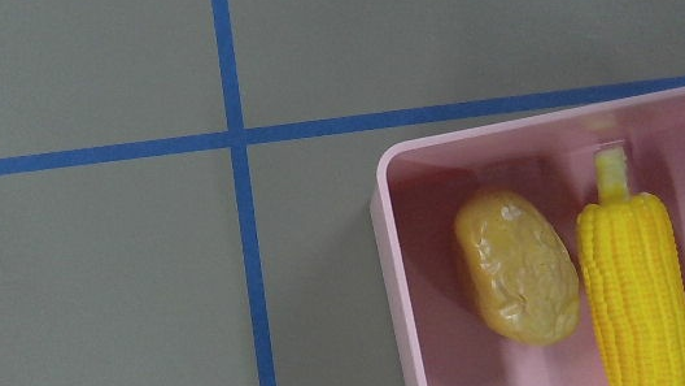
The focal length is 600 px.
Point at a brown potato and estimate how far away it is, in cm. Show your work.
Position in the image: (518, 268)
Opposite edges: (478, 192), (552, 342)
Span in the image = √((552 - 478)² + (342 - 192)²) = 167 px
Real span ≈ 9.4 cm
Distance = focal length × real span / span in the image = 600 × 9.4 / 167 = 33.8 cm
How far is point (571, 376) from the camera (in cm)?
37.8
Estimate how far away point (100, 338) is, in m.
0.373
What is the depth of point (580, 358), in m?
0.378
